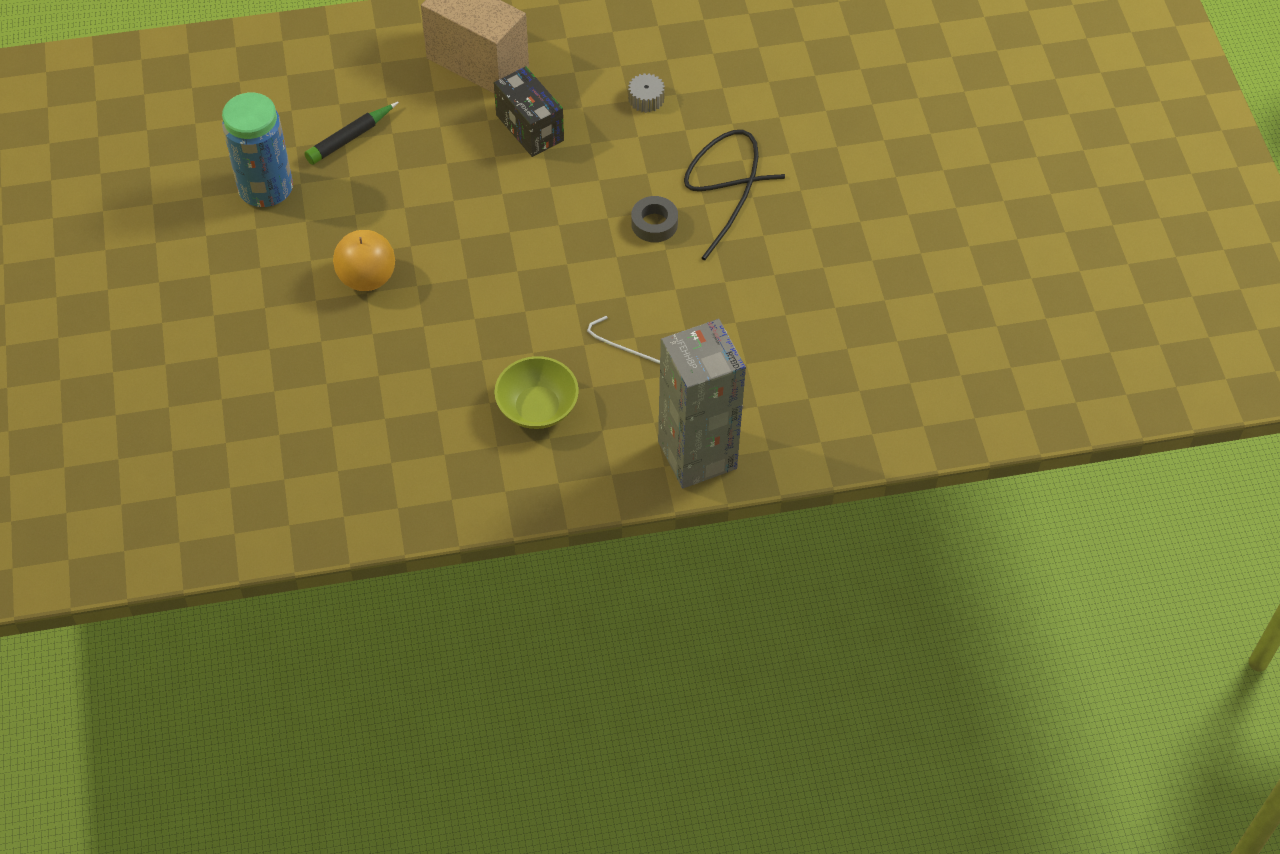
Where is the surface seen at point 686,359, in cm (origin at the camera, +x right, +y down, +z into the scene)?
(4.8, -7.0, 218.4)

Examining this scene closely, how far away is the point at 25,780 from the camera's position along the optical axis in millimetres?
2929

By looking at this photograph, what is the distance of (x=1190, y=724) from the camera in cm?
298.7

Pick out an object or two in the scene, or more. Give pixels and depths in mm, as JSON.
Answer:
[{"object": "marker", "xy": [346, 134], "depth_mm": 2588}, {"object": "bowl", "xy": [536, 392], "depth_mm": 2398}]

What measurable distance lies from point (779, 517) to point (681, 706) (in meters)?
0.347

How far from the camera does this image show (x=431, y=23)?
8.579 feet

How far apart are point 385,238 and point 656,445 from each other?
411 millimetres

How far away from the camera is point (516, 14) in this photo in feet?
8.500

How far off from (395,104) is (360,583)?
0.801m

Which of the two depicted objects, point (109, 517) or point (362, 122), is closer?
point (109, 517)

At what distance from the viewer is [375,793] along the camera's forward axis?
2922 millimetres

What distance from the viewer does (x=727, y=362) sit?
218.2cm

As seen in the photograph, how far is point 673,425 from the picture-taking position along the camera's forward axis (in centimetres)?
227.4

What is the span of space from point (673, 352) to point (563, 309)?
1.020ft

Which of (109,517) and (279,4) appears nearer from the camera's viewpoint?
(109,517)

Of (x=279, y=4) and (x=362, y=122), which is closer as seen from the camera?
(x=362, y=122)

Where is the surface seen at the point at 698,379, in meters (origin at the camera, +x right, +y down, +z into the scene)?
(0.060, -0.049, 2.171)

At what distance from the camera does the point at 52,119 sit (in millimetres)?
2621
